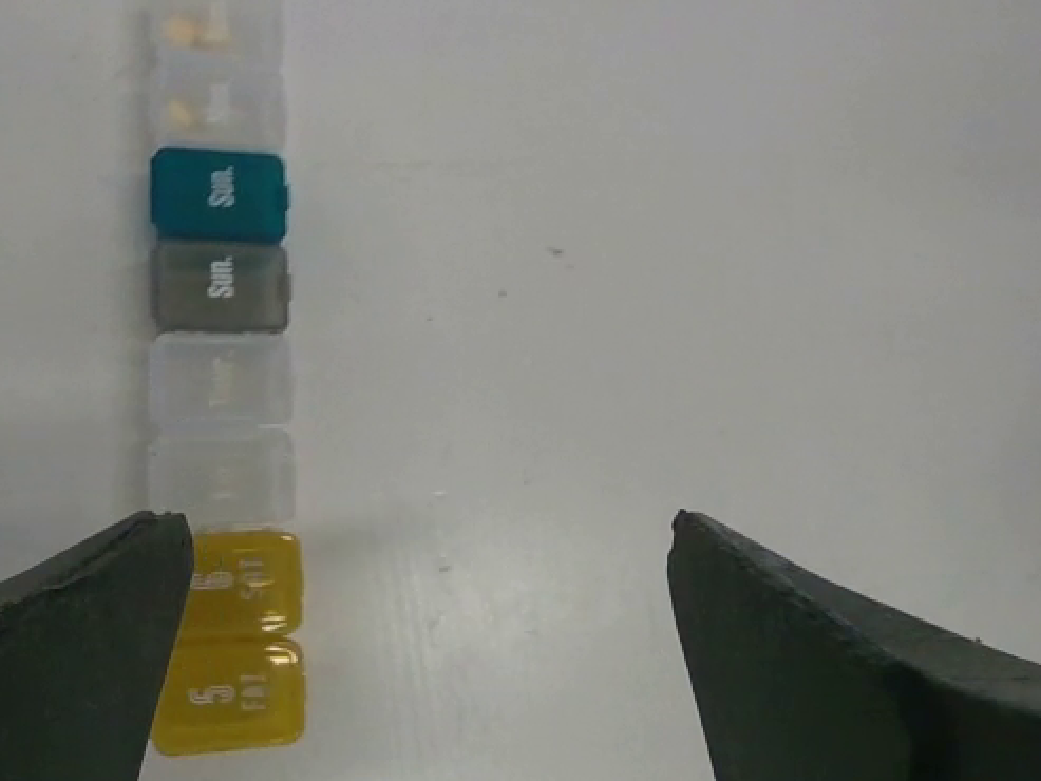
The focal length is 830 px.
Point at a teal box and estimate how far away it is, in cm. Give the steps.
Position in the image: (207, 195)
Endpoints: (151, 191), (288, 200)
Size in pixels = sqrt((288 - 151)^2 + (200 - 191)^2) = 137 px
True size: about 4.0 cm
Distance = focal length * true size / size in pixels = 830 * 4.0 / 137 = 24.2 cm
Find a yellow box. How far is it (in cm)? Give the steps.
Position in the image: (233, 695)
Endpoints: (225, 643), (230, 748)
Size in pixels = sqrt((230 - 225)^2 + (748 - 643)^2) = 105 px
True size: about 2.8 cm
Distance = focal length * true size / size in pixels = 830 * 2.8 / 105 = 22.1 cm
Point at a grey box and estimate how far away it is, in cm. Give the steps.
Position in the image: (214, 286)
Endpoints: (154, 285), (291, 290)
Size in pixels = sqrt((291 - 154)^2 + (290 - 285)^2) = 137 px
True size: about 3.9 cm
Distance = focal length * true size / size in pixels = 830 * 3.9 / 137 = 23.6 cm
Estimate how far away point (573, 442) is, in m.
0.289
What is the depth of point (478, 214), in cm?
29.4
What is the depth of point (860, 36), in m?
0.367
